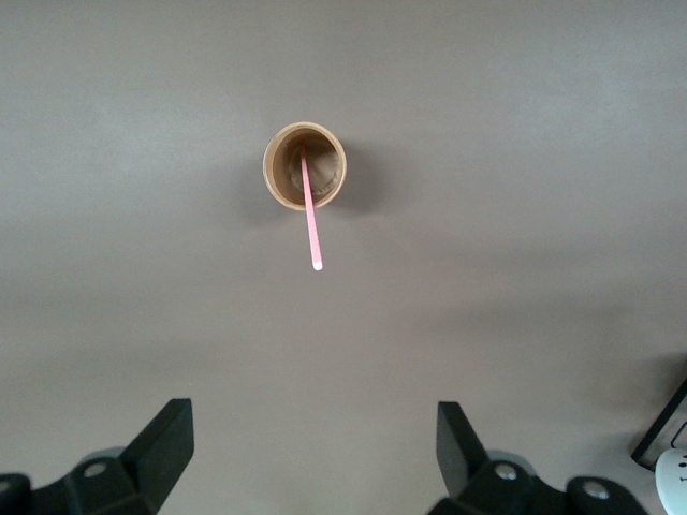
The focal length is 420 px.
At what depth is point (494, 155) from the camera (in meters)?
0.513

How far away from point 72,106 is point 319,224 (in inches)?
13.34

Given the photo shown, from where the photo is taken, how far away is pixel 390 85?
0.499 metres

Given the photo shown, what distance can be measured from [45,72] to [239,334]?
0.403 meters

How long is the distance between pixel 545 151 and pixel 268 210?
1.161 feet

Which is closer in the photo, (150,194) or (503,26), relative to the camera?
(503,26)

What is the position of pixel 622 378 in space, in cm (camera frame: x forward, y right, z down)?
(56.8, 38.1, 16.5)

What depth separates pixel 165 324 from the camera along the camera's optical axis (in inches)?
22.22

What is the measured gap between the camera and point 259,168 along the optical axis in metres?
0.522

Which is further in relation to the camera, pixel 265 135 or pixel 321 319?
pixel 321 319

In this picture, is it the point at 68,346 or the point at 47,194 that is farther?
the point at 68,346

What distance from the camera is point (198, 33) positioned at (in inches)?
19.36

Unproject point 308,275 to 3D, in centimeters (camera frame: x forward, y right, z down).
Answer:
(54.7, -4.9, 2.1)

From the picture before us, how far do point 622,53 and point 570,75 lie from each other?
6.3 centimetres

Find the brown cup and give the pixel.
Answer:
(305, 165)

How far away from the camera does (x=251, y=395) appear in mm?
583

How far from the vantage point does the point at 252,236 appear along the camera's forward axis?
1.766ft

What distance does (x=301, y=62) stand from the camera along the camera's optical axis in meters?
0.496
